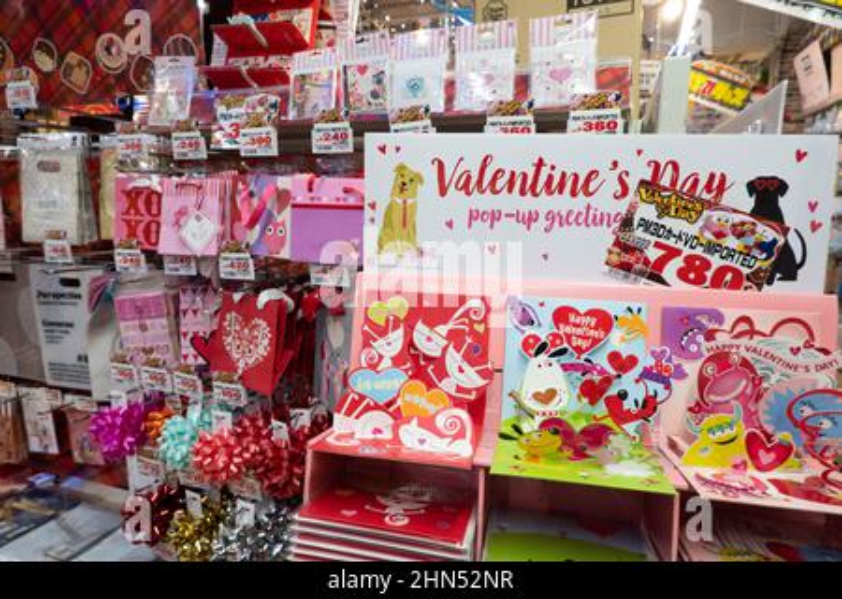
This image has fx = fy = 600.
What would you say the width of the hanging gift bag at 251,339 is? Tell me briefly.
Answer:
roughly 15.3 centimeters
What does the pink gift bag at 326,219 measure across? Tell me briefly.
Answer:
Best guess: 13.1 centimeters.
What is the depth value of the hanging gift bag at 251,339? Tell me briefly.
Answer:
Approximately 98.5 centimeters.
